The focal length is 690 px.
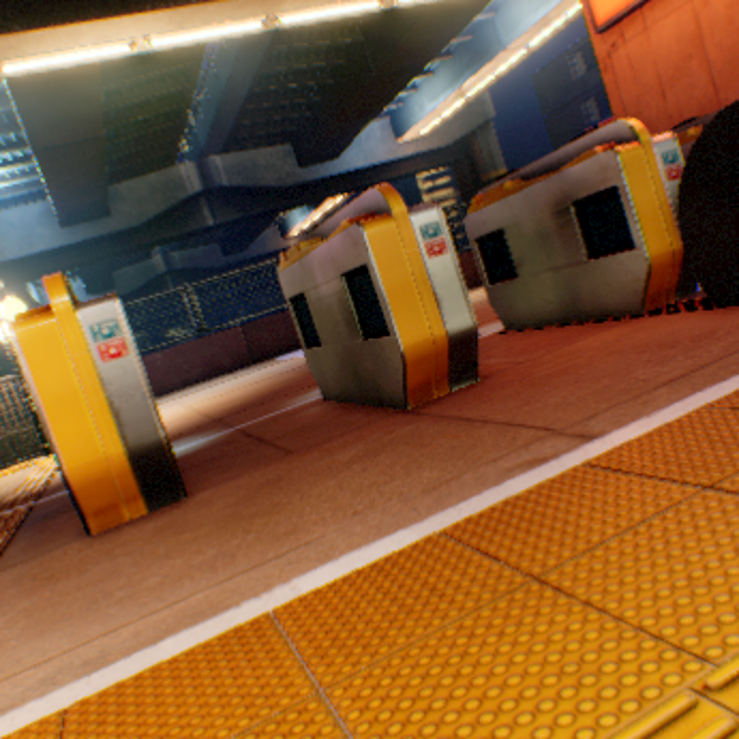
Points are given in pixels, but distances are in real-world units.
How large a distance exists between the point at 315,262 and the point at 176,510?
191cm

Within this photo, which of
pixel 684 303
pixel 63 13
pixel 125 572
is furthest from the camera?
pixel 63 13

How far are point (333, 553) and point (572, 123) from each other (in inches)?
1906

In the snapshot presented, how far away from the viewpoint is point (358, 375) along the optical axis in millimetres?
4416

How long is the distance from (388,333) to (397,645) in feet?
9.23

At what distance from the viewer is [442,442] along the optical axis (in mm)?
2856

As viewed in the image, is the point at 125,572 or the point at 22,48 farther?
the point at 22,48

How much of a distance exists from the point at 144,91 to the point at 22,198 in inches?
392

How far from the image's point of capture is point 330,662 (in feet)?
4.49

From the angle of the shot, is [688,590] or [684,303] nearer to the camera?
[688,590]

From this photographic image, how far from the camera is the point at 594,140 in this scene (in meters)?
4.53

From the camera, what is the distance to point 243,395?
27.3 feet

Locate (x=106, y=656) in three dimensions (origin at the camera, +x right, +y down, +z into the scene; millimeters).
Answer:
(-683, 740, 1784)

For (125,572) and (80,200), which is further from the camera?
(80,200)

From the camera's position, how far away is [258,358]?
51.3 ft

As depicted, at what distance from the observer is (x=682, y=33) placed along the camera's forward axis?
835cm

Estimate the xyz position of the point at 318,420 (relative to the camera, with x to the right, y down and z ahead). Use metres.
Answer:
(-0.34, 0.33, 4.48)

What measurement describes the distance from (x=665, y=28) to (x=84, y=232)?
87.7ft

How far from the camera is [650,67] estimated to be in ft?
29.3

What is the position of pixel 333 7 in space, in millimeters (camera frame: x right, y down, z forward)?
(-714, -7015, 13072)

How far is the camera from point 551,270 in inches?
201

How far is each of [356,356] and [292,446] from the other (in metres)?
0.77

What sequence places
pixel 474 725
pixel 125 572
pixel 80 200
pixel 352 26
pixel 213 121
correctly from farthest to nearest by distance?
1. pixel 213 121
2. pixel 80 200
3. pixel 352 26
4. pixel 125 572
5. pixel 474 725
